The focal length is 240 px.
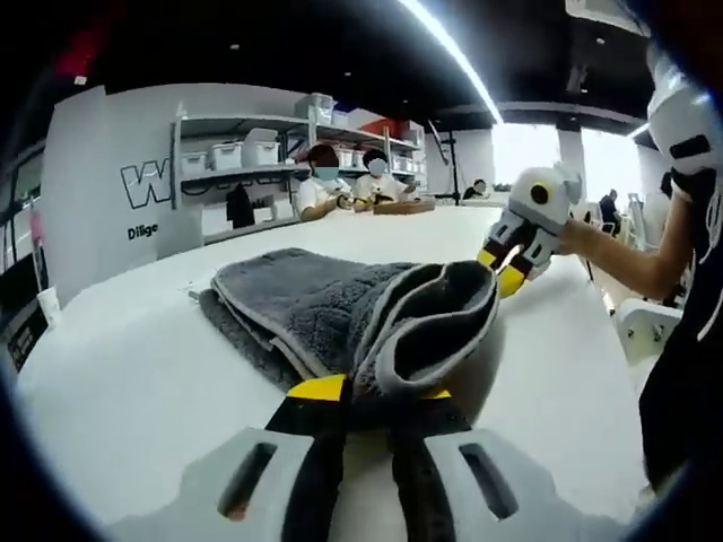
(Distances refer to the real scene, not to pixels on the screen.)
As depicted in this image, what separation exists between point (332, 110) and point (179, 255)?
2.80 meters

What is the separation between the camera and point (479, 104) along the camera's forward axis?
363.3 cm

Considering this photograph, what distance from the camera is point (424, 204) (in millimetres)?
1335

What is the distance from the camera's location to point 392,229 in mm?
755

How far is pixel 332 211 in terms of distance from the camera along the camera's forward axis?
5.371 feet

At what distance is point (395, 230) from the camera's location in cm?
71.1

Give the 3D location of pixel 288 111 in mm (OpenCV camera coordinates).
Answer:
(-1070, -2216, 2660)

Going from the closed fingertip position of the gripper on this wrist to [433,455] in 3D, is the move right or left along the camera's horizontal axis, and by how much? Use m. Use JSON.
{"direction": "right", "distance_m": 0.021}

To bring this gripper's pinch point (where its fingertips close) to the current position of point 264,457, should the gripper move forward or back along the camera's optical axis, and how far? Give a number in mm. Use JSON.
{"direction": "back", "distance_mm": 75}

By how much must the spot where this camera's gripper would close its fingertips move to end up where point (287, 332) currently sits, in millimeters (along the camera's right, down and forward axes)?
(-50, -9, 27)

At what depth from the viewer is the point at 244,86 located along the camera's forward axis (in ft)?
6.78

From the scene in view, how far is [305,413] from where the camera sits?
7.2 centimetres

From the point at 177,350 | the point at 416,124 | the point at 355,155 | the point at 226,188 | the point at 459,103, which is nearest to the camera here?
the point at 177,350

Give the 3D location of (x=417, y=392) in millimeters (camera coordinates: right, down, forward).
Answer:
(20, 46, 81)

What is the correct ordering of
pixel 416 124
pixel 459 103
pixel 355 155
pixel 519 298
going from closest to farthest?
pixel 519 298 < pixel 355 155 < pixel 459 103 < pixel 416 124

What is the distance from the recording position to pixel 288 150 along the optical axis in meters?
2.83

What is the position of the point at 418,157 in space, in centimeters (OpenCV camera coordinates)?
(111.0, -239.5, 457.3)

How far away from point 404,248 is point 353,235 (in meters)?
0.26

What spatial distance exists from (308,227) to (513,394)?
3.303ft

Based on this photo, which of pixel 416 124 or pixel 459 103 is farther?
pixel 416 124

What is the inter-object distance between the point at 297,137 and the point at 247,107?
0.85 meters

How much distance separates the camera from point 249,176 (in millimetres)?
2289

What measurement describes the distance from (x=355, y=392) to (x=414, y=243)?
46.0 centimetres

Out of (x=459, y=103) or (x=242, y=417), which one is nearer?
(x=242, y=417)

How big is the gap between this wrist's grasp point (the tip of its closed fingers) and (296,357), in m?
0.04

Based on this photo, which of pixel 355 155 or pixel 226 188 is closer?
pixel 226 188

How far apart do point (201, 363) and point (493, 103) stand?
4.91 metres
